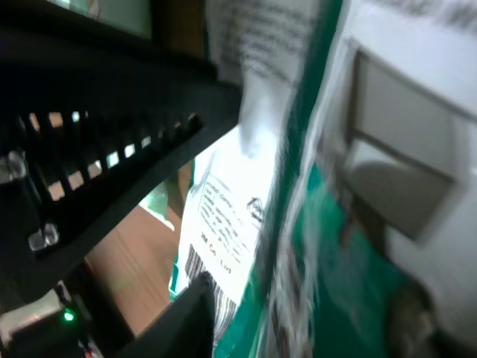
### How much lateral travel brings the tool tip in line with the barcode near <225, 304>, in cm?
1.7 cm left

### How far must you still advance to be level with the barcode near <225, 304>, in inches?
roughly 0.8 in

